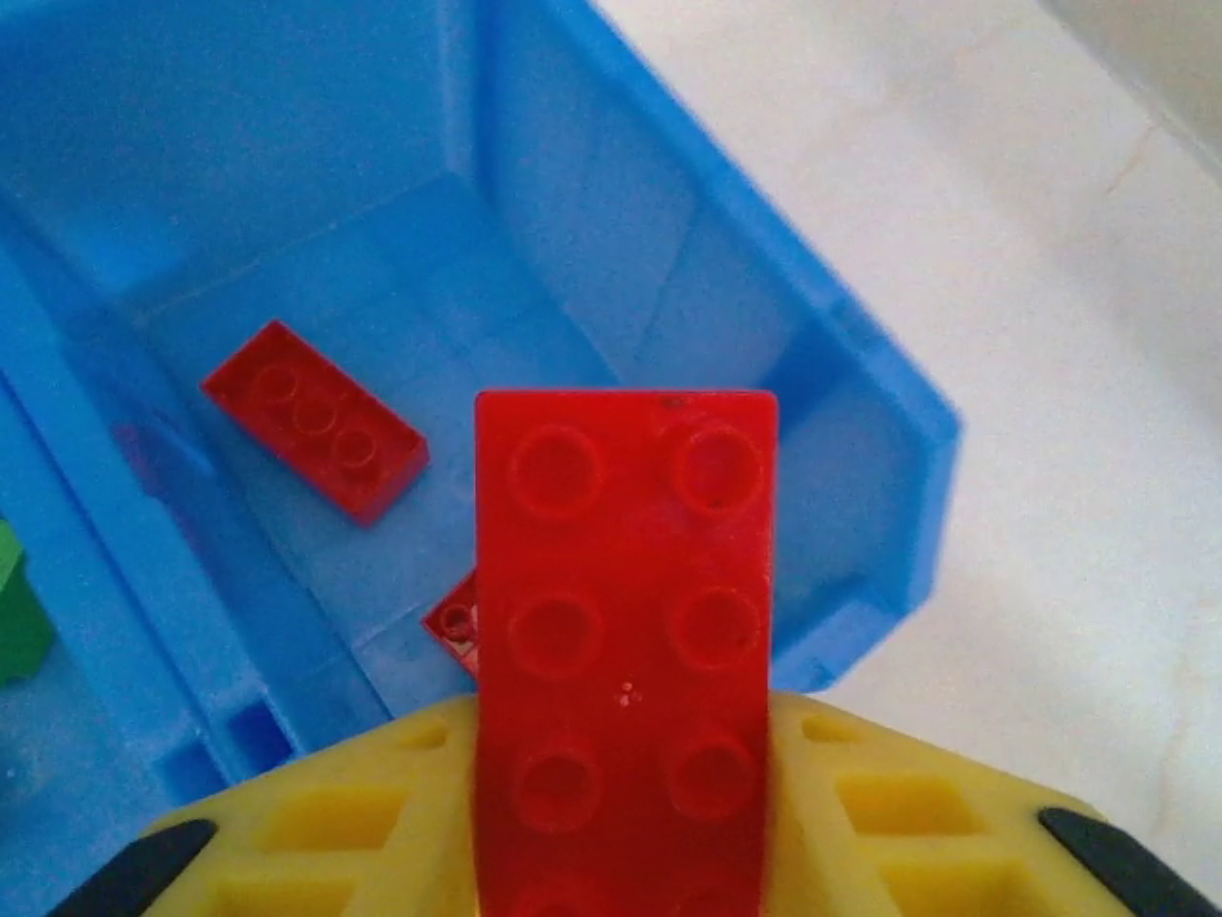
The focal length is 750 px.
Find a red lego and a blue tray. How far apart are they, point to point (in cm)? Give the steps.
Red lego: at (277, 386), depth ≈ 23.4 cm
Blue tray: at (461, 190), depth ≈ 28.7 cm
Offset across the image ≈ 9.3 cm
Depth offset = 28.7 − 23.4 = 5.3 cm
Total distance = √(offset across the image² + depth offset²) = √(9.3² + 5.3²) = 10.7 cm
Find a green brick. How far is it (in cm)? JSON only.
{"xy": [27, 635], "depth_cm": 20.6}
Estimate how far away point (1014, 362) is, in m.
0.304
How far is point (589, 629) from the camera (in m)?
0.078
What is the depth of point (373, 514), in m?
0.238
